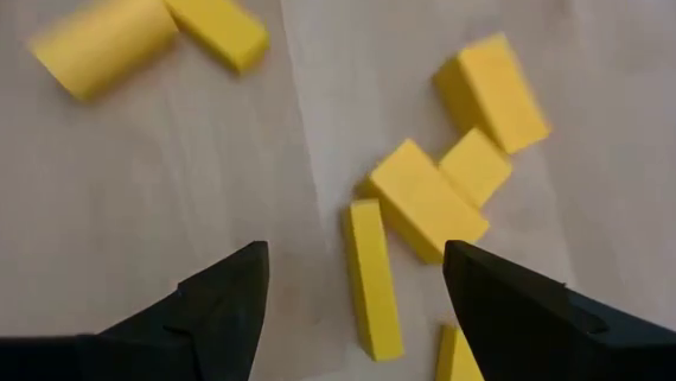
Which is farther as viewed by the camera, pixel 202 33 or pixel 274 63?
pixel 274 63

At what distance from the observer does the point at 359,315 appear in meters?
0.195

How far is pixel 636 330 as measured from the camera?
6.3 centimetres

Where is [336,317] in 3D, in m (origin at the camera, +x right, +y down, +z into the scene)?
(-0.001, 0.067, 0.202)

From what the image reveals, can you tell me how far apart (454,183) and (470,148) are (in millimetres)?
20

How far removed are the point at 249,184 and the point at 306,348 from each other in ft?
0.296

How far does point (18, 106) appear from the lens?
0.187m

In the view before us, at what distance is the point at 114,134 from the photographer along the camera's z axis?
7.63 inches

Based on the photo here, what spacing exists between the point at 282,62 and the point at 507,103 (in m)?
0.124

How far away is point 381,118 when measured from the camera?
8.81 inches

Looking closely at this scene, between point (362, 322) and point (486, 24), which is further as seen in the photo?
point (486, 24)

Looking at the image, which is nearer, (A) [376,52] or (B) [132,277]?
(B) [132,277]

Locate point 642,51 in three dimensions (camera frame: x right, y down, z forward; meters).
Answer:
(0.205, -0.094, 0.265)

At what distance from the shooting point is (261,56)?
0.694 feet

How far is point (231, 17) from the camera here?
19.9 centimetres

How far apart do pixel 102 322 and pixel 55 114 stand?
108 mm

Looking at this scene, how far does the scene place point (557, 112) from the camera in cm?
24.6
